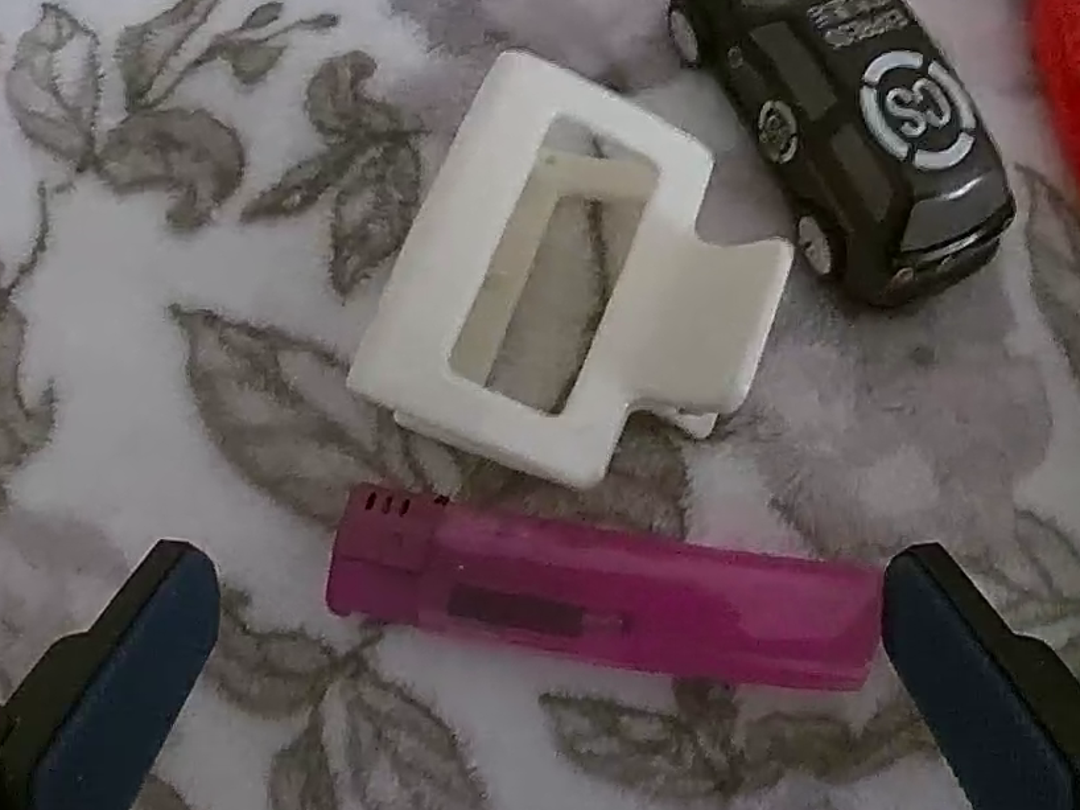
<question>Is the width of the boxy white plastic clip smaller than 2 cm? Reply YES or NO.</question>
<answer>NO.</answer>
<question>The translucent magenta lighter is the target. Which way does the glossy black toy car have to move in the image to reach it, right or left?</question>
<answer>Left.</answer>
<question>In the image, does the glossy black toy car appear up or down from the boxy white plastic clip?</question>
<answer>Up.</answer>
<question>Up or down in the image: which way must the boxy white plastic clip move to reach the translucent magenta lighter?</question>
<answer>Down.</answer>
